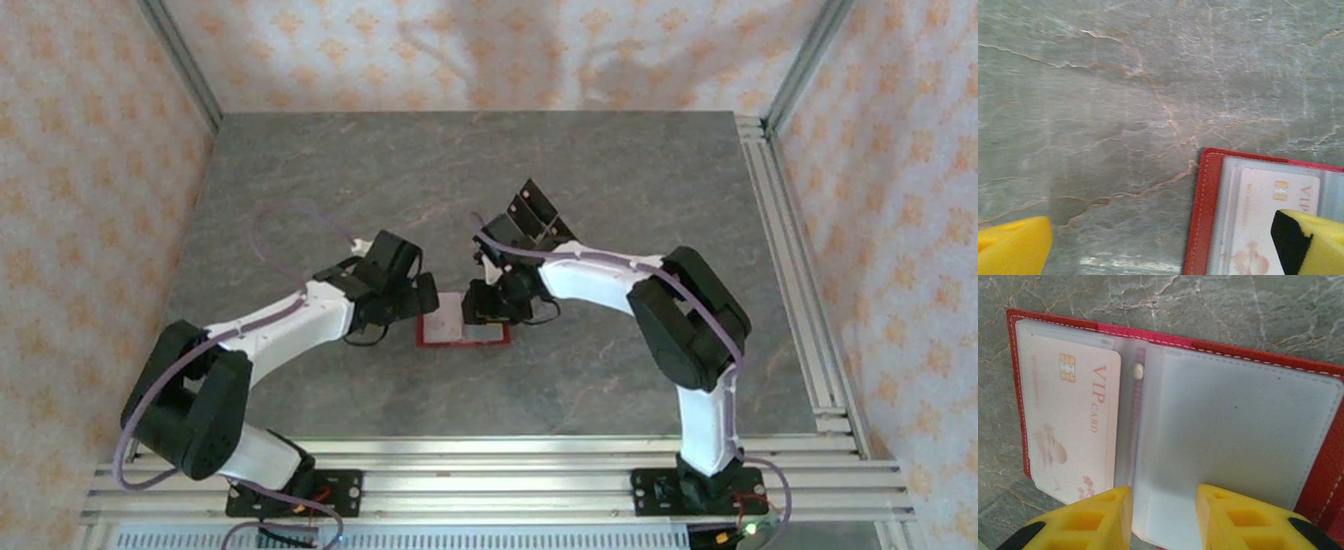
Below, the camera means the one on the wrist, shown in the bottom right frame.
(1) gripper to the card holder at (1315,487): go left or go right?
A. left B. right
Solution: B
